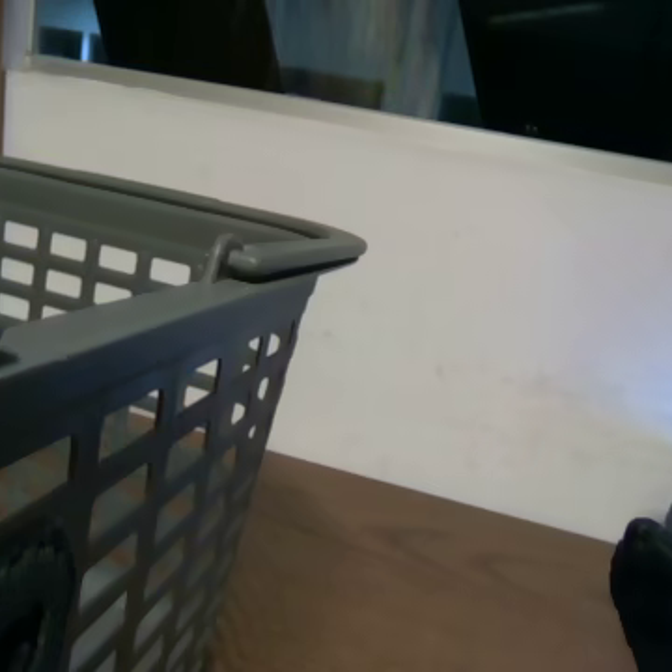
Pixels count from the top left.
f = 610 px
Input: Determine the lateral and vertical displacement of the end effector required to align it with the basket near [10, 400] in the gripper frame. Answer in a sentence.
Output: The planar move that aligns the end effector with the basket is 1.9 in to the left and 1.0 in up.
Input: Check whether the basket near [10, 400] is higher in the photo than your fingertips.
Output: Yes.
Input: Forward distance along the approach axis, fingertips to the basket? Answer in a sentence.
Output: For the fingertips to be even with the basket, the arm must advance 0.2 in.
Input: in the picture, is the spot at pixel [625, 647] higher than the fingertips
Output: No.
